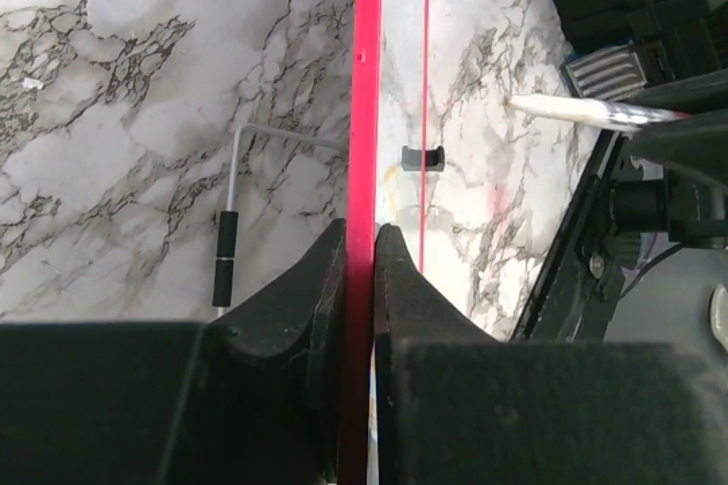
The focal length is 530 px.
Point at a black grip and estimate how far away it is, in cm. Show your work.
Pixel: (227, 231)
Opposite edges: (221, 306), (229, 212)
Size in pixels = √((229 - 221)² + (306 - 212)²) = 94 px
Real size ≈ 5.3 cm
Depth = focal length · real size / size in pixels = 530 · 5.3 / 94 = 29.9 cm
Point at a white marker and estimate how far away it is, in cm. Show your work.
Pixel: (614, 116)
Opposite edges: (508, 100), (655, 122)
Size in pixels = √((655 - 508)² + (122 - 100)²) = 149 px
Real size ≈ 5.4 cm
Depth = focal length · real size / size in pixels = 530 · 5.4 / 149 = 19.2 cm
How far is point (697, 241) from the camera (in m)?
0.545
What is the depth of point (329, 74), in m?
0.369
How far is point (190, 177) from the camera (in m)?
0.296
